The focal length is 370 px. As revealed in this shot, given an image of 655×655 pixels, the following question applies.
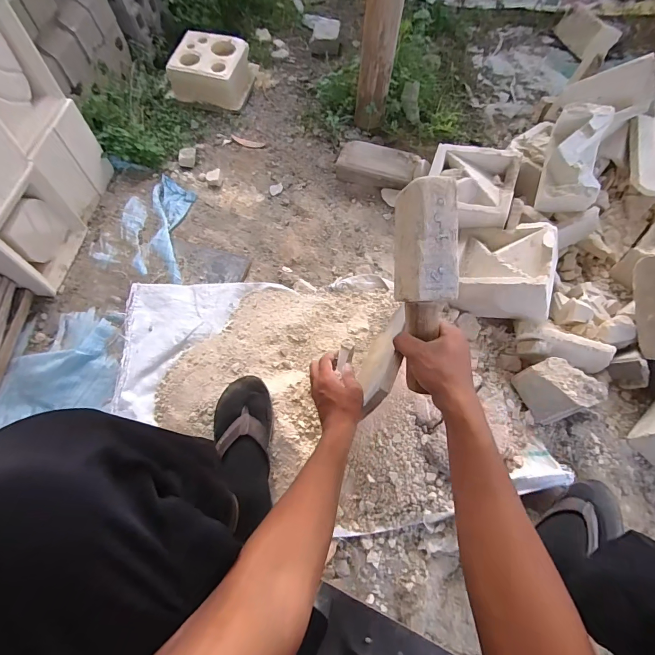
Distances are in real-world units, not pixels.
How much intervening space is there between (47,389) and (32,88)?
641mm

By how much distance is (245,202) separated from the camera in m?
1.022

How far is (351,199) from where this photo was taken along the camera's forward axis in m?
1.009

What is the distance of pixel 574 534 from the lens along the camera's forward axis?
59.6 cm

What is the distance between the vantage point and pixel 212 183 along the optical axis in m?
1.041

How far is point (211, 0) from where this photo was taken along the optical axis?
1.338 meters

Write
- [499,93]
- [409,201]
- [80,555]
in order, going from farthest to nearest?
1. [499,93]
2. [409,201]
3. [80,555]

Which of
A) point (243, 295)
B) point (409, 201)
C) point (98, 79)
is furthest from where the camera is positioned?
point (98, 79)

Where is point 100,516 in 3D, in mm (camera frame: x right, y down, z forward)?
(-146, 122, 239)

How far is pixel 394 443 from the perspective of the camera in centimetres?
67.2

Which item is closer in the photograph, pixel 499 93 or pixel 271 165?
pixel 271 165

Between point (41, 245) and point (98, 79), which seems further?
point (98, 79)

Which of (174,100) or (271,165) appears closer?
(271,165)

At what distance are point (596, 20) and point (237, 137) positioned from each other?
122.1 centimetres

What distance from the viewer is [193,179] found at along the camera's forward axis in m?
1.048

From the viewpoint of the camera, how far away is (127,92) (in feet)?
3.675

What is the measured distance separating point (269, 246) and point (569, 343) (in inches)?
27.57

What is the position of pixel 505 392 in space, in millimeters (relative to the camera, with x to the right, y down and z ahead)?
(359, 131, 747)

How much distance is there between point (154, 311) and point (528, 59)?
1480mm

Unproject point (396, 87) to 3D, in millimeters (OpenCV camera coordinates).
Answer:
(202, -703, 1086)

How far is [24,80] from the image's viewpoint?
30.48 inches

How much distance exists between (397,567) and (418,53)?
1252mm

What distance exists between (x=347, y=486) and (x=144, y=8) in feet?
5.091
